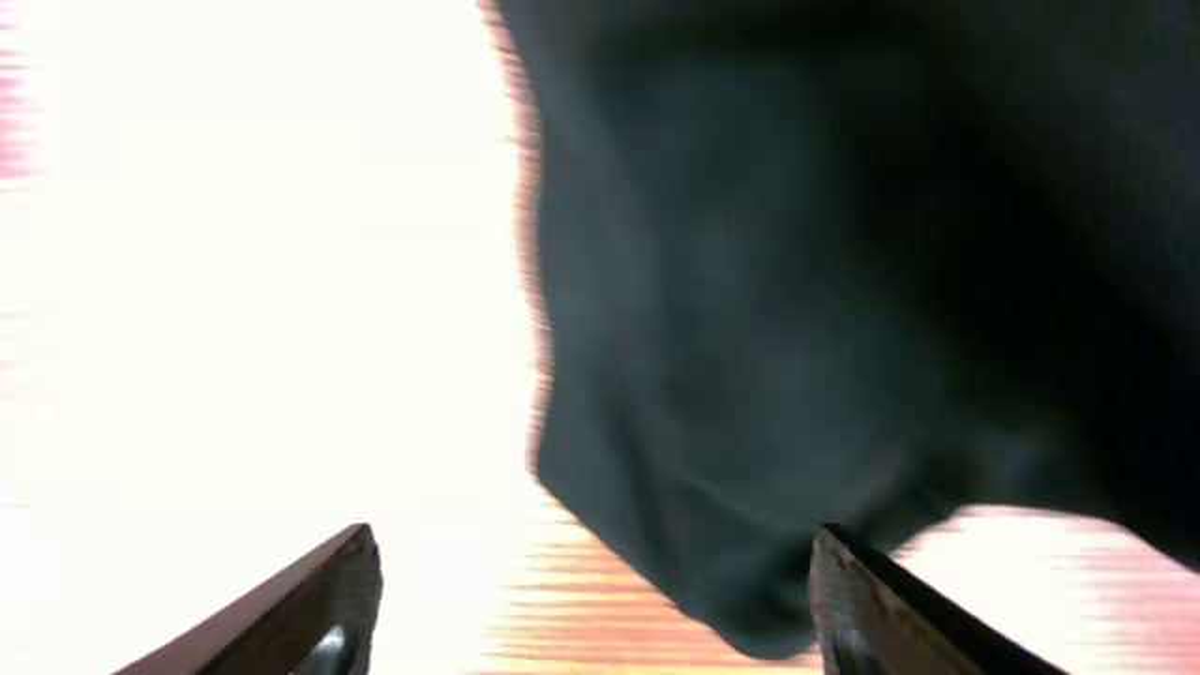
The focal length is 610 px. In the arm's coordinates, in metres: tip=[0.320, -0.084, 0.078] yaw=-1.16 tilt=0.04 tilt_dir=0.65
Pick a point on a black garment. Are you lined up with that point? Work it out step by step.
Black garment: at (869, 209)
Going straight down, the gripper lands at: (601, 338)
Gap right in the image: about 0.068 m
Gap up in the image: about 0.038 m
Image right, in the arm's axes = (cos(yaw), sin(yaw)) = (cos(-1.16), sin(-1.16)) = (0.399, -0.917)
Image up, in the arm's axes = (-sin(yaw), cos(yaw)) = (0.917, 0.399)
Move = gap right * image right + gap up * image up = 0.068 * (0.399, -0.917) + 0.038 * (0.917, 0.399) = (0.062, -0.047) m
Target = tip + move = (0.320, -0.084) + (0.062, -0.047) = (0.382, -0.131) m
Distance to move = sqrt(0.062^2 + (-0.047)^2) = 0.078 m
Lined up (within 0.02 m)? 0.078 >= 0.02, so no
